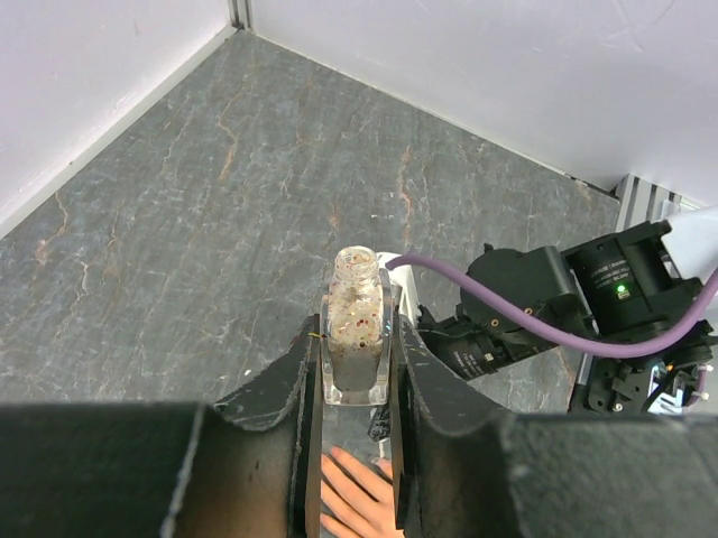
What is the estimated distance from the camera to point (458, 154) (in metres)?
0.692

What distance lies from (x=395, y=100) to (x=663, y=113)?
39.5 cm

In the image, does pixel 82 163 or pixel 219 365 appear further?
pixel 82 163

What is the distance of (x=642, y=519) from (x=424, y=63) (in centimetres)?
77.6

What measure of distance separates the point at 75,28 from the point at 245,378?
1.559 feet

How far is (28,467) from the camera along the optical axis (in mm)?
31

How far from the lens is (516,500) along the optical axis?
0.041m

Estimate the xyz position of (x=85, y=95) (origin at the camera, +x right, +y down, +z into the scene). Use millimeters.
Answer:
(-377, -235, 586)

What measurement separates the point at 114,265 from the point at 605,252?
0.529 metres

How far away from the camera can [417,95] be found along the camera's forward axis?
0.752 metres

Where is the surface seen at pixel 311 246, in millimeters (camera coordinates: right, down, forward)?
(-72, -32, 583)

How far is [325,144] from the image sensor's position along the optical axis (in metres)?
0.667

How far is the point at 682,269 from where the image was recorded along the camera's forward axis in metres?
0.289

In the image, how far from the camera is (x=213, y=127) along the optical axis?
65.7cm

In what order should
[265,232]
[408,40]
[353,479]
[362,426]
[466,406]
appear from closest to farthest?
[466,406] → [353,479] → [362,426] → [265,232] → [408,40]

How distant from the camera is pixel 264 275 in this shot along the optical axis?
1.821 feet

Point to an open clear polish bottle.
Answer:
(358,319)

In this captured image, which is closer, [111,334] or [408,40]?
[111,334]
